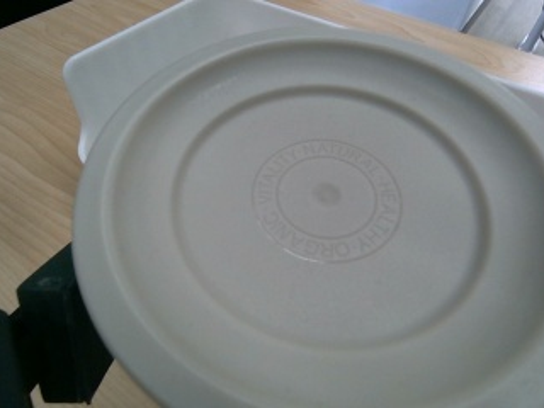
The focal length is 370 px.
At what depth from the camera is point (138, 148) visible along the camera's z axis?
2.99 inches

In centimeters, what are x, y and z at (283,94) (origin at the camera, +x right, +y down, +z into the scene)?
(0.3, -2.6, 8.9)

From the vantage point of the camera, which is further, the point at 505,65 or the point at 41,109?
the point at 505,65

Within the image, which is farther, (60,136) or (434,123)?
(60,136)

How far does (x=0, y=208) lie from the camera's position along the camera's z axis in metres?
0.245

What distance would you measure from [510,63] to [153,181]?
420mm

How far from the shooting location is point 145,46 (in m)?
0.221

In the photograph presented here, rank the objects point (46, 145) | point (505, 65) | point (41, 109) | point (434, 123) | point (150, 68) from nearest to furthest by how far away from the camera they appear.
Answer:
point (434, 123), point (150, 68), point (46, 145), point (41, 109), point (505, 65)

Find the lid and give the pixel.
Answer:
(330, 204)

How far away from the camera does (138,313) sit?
0.188ft

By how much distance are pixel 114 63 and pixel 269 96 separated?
159mm

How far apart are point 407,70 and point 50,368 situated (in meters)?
0.098

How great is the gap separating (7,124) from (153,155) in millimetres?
296

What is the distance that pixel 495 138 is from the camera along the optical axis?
0.079 metres

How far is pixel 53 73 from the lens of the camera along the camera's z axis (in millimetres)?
345

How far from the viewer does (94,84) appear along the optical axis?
20.3 cm

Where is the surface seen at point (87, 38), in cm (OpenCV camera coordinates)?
(-19.4, -17.5, 38.7)

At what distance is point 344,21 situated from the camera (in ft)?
1.375
